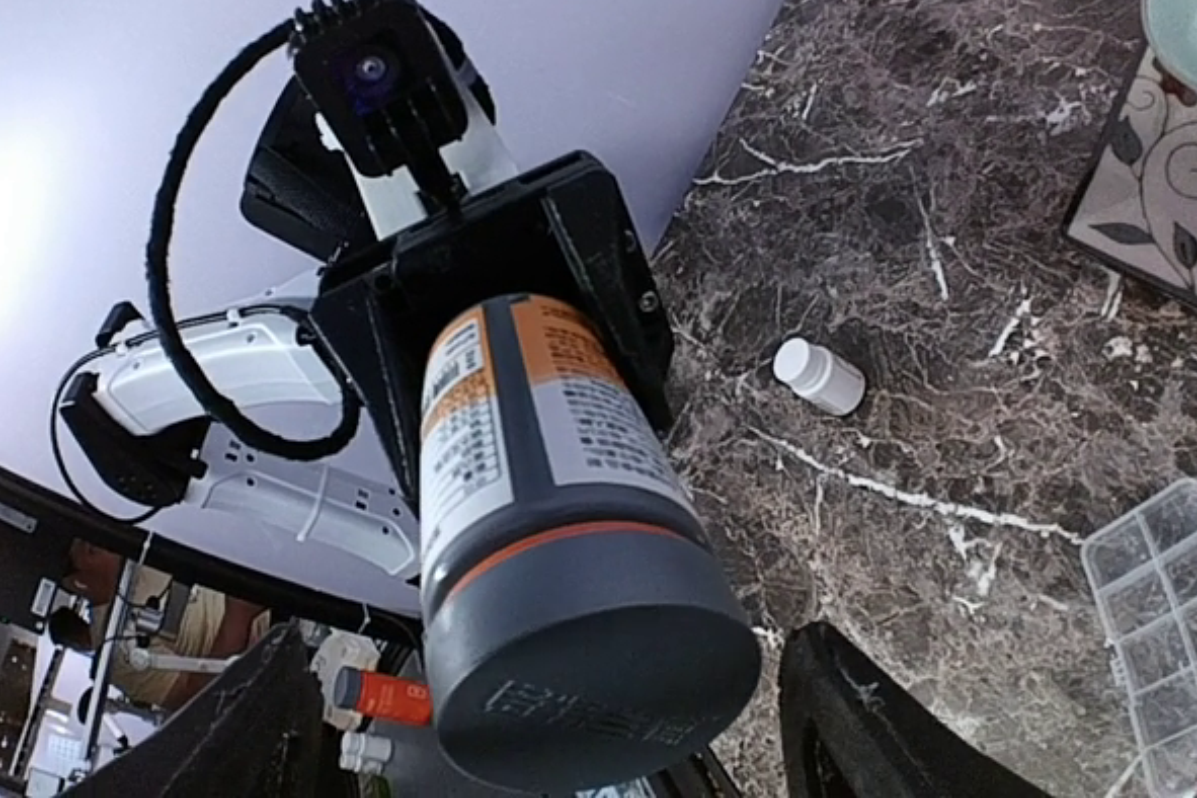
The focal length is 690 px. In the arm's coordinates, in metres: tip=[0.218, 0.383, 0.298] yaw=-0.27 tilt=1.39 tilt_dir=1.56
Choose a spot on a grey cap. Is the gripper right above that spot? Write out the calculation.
Grey cap: pixel (590, 657)
Spot straight below the gripper: (550, 665)
Gap right in the image ≈ 0.012 m
Gap up in the image ≈ -0.002 m
Image right, in the arm's axes = (cos(yaw), sin(yaw)) = (cos(-0.27), sin(-0.27)) = (0.964, -0.267)
Image up, in the arm's axes = (-sin(yaw), cos(yaw)) = (0.267, 0.964)
Move = gap right * image right + gap up * image up = 0.012 * (0.964, -0.267) + (-0.002) * (0.267, 0.964) = (0.011, -0.005) m
Target = tip + move = (0.218, 0.383) + (0.011, -0.005) = (0.229, 0.378) m
Distance to move = sqrt(0.011^2 + (-0.005)^2) = 0.012 m
Lined up (within 0.02 m)? 0.012 < 0.02, so yes
